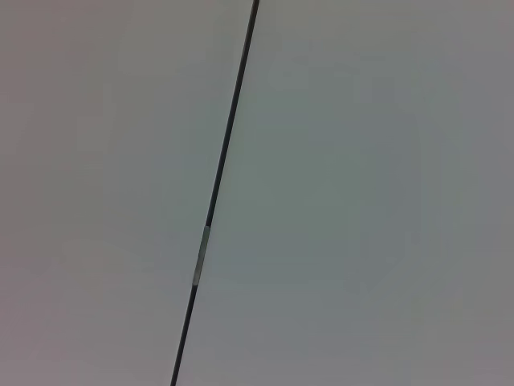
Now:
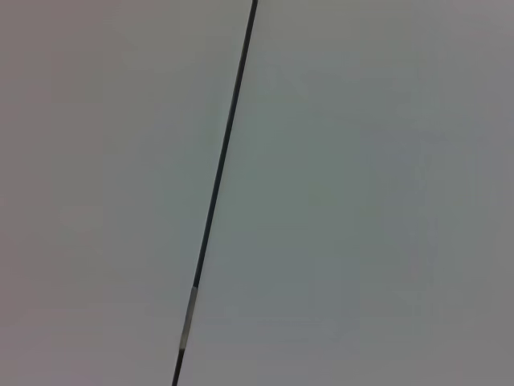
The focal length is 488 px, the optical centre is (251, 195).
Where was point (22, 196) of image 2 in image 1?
[35, 132]
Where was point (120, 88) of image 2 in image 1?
[132, 22]
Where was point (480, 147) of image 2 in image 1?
[501, 88]
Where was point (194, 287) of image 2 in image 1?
[207, 226]
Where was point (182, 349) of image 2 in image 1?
[195, 285]
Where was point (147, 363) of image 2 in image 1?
[160, 298]
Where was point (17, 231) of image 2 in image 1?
[31, 166]
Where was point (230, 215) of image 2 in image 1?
[242, 155]
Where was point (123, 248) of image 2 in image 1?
[136, 186]
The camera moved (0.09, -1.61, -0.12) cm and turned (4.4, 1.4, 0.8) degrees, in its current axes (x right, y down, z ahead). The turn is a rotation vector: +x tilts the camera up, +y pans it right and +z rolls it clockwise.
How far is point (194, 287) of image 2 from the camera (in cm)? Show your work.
Match in image 1: (207, 226)
Lens distortion: small
With the camera's turn undone = (207, 226) rotated by (-4.4, -1.4, -0.8) degrees = (195, 265)
Shift in y = 265 − 287 = -22 px
Pixels from centre = 265 − 195 = 70 px
Depth = (focal length × move down − pixels from centre × move ahead) / shift = (488 × (-1.61) − 70 × (-0.12)) / (-22) = (-785.68 − (-8.4)) / (-22) = -777.28 / (-22) = 35.3 cm
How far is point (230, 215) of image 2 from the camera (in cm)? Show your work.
Match in image 1: (242, 155)
Lens distortion: small
With the camera's turn undone = (242, 155) rotated by (-4.4, -1.4, -0.8) degrees = (230, 193)
Shift in y = 193 − 215 = -22 px
Pixels from centre = 193 − 195 = -2 px
Depth = (focal length × move down − pixels from centre × move ahead) / shift = (488 × (-1.61) − (-2) × (-0.12)) / (-22) = (-785.68 − 0.24) / (-22) = -785.92 / (-22) = 35.7 cm
